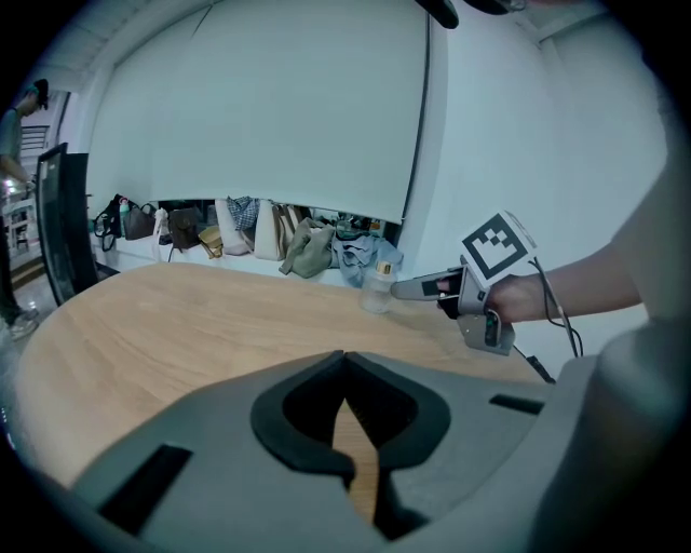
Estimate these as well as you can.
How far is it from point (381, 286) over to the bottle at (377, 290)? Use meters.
0.011 meters
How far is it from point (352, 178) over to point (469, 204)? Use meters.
0.563 meters
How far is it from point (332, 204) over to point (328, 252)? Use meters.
0.286 meters
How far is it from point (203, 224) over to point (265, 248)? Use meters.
0.824 meters
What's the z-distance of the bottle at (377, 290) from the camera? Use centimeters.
31.3 centimeters
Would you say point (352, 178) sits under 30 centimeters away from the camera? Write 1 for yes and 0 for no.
0
